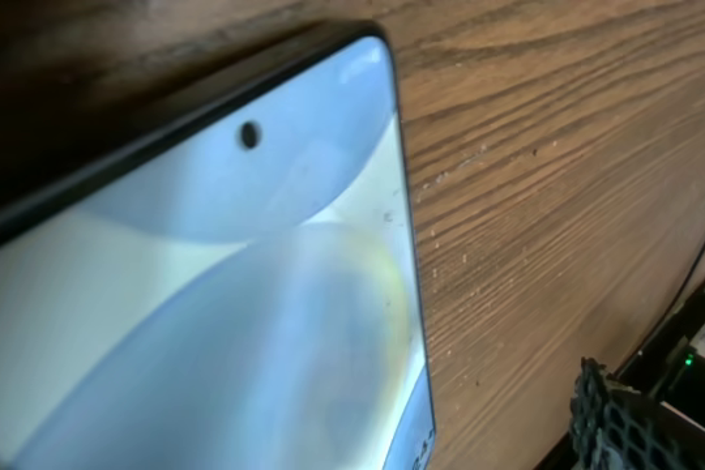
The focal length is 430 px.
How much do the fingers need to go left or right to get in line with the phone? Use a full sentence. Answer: The horizontal offset in the image from the tool tip to the phone is 1.4 in to the left.
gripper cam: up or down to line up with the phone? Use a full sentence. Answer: Going by the hand-eye camera, the hand must shift toward the phone up.
